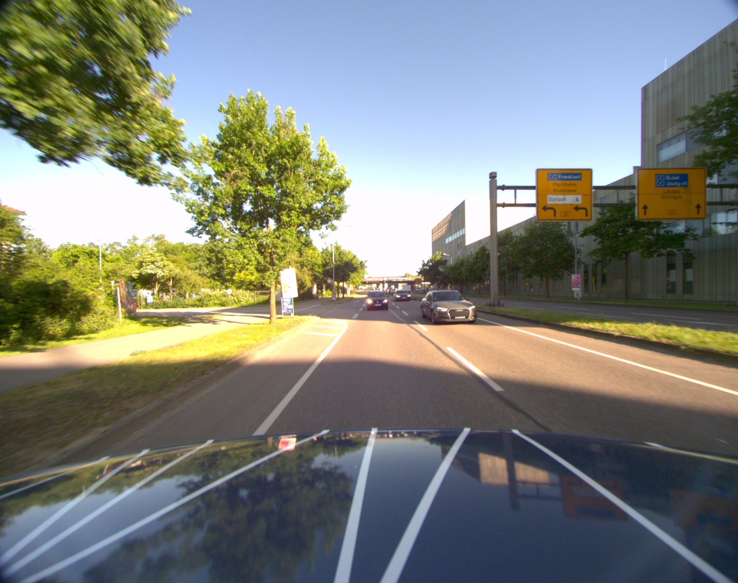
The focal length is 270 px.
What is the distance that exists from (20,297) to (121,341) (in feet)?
12.4

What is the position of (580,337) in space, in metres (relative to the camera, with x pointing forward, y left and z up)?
(7.89, -6.22, -1.35)

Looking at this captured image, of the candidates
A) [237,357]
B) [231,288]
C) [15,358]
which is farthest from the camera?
[231,288]

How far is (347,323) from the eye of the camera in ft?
46.3

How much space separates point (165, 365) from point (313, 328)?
6404mm

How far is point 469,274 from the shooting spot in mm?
54863

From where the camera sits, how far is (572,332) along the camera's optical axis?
27.2 feet

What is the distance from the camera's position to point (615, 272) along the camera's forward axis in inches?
1218

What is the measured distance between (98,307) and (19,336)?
7.58 feet

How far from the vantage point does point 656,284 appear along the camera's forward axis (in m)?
26.4

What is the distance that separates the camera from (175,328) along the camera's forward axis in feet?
44.1

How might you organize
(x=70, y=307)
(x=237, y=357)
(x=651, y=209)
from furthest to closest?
(x=651, y=209)
(x=70, y=307)
(x=237, y=357)

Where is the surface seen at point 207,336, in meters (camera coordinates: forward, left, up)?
(10.62, 6.18, -1.73)

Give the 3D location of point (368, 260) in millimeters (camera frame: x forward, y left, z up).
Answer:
(69285, -24, 7862)

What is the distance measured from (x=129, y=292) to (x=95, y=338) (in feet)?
36.2

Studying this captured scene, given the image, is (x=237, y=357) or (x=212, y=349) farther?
(x=212, y=349)

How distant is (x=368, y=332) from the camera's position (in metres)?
10.7

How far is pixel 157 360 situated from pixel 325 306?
21.6 metres

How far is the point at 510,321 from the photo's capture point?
1188cm

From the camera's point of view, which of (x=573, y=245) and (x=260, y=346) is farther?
(x=573, y=245)

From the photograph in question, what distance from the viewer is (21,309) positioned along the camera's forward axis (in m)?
9.77

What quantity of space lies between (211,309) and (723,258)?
1791 inches
